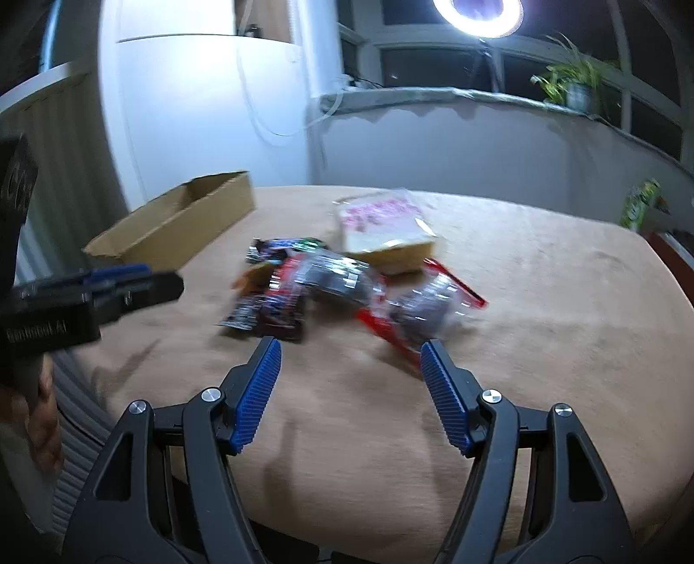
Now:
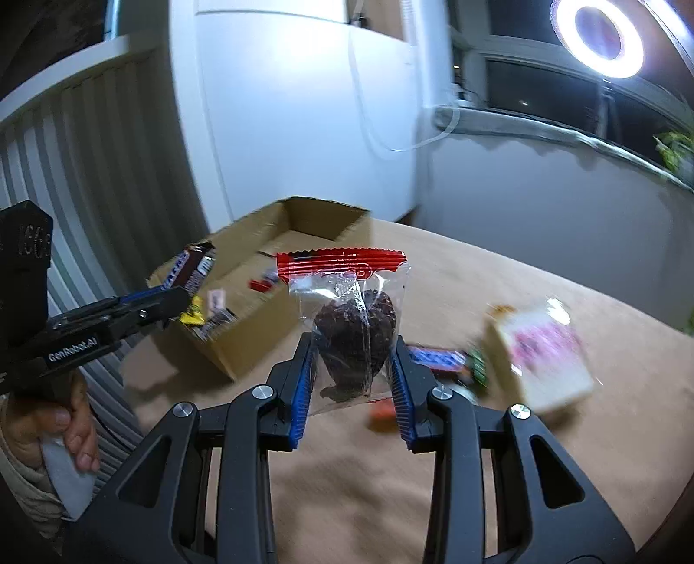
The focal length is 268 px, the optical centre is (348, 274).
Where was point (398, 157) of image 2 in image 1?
[291, 143]
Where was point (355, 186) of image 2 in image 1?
[250, 170]
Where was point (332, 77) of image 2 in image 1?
[222, 81]
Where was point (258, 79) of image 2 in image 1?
[162, 89]
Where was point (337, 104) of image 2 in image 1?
[227, 102]
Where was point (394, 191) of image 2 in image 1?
[291, 173]
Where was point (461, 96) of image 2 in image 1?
[352, 84]
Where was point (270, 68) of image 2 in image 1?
[171, 80]
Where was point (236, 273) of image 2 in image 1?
hidden
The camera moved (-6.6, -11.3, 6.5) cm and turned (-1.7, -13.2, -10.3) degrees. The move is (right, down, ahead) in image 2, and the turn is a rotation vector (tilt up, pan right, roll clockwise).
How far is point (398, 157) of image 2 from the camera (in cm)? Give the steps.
Match in image 1: (291, 143)
Lens distortion: too large to triangulate
Depth by eye ≈ 66.2 cm
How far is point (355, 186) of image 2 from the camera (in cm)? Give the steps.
Match in image 1: (250, 170)
Lens distortion: too large to triangulate
Depth by eye ≈ 56.3 cm
